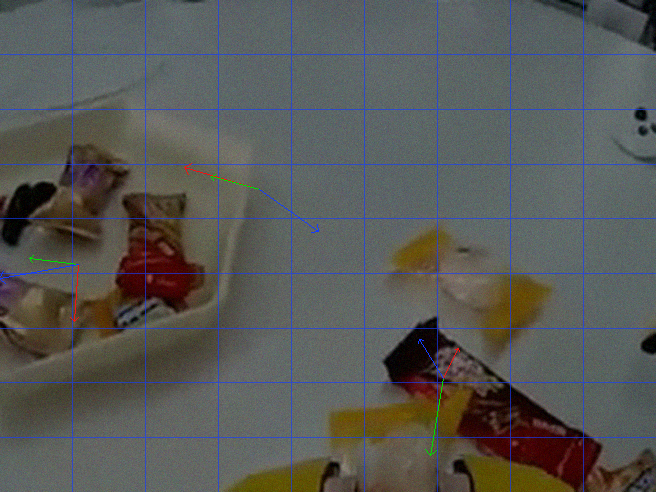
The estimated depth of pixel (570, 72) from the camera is 0.461 m.
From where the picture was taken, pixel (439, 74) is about 0.398 m away.
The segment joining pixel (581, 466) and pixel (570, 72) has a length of 0.477 m.
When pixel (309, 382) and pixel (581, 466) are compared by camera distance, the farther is pixel (309, 382).
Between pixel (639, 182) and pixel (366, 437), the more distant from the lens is pixel (639, 182).
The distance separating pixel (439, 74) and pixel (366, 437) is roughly 0.352 m.
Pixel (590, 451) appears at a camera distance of 0.127 m.
